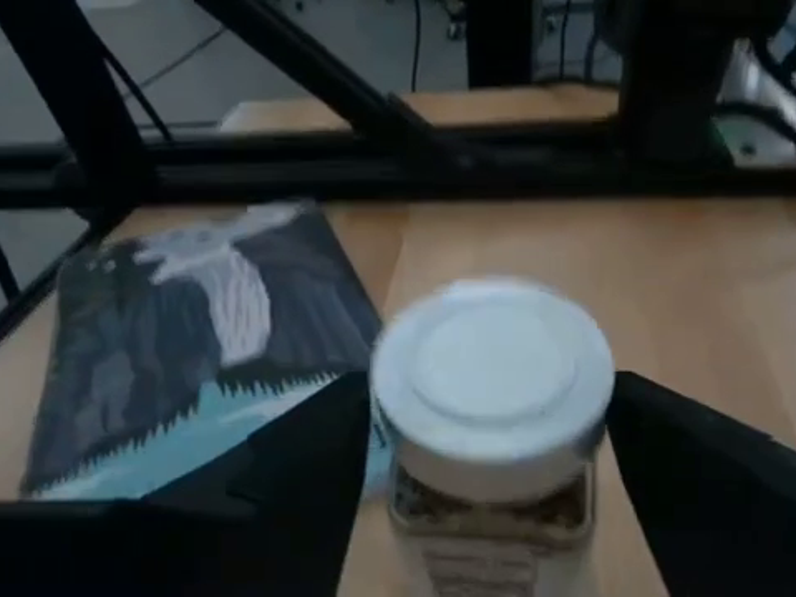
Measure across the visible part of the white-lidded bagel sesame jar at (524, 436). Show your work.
Actual size ≈ 3.5 cm
Edge pixels: (392, 436), (602, 436)
Size in pixels = 602 - 392 = 210 px
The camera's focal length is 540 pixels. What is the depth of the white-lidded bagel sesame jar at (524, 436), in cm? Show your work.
Distance from the camera = focal length × actual size / size in pixels = 540 × 3.5 / 210 = 9.0 cm
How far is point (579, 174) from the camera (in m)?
0.324
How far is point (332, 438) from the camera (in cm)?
7.9
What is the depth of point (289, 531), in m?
0.064
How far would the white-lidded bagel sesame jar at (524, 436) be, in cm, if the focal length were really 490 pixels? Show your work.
Distance from the camera = focal length × actual size / size in pixels = 490 × 3.5 / 210 = 8.2 cm
